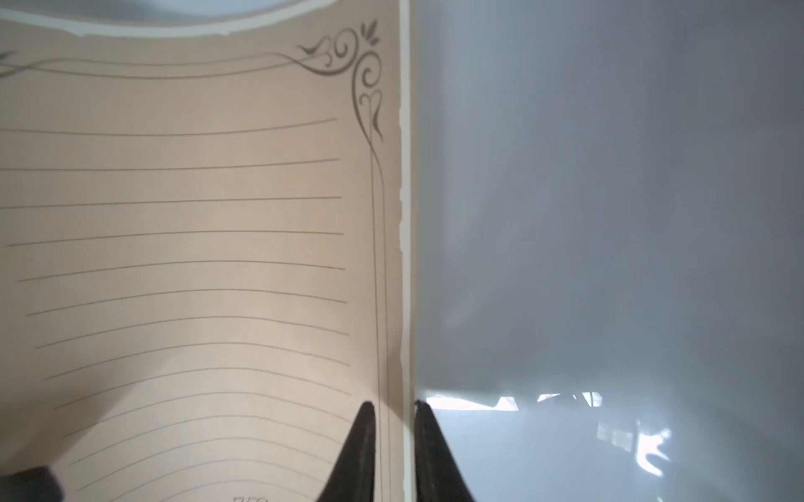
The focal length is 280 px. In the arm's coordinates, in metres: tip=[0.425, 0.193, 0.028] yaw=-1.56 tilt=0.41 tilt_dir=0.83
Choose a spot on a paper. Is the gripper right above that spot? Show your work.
Paper: pixel (202, 210)
Going straight down, the gripper lands at: (401, 396)
Gap right in the picture ≈ -0.070 m
Gap up in the picture ≈ 0.063 m
Picture right, in the arm's axes = (cos(yaw), sin(yaw)) = (cos(-1.56), sin(-1.56)) = (0.011, -1.000)
Picture up, in the arm's axes = (-sin(yaw), cos(yaw)) = (1.000, 0.011)
Move = gap right * picture right + gap up * picture up = -0.070 * (0.011, -1.000) + 0.063 * (1.000, 0.011) = (0.062, 0.071) m
Target = tip + move = (0.425, 0.193) + (0.062, 0.071) = (0.487, 0.264) m
Length of the move = sqrt(0.062^2 + 0.071^2) = 0.094 m
Lined up (within 0.02 m)? 0.094 >= 0.02, so no
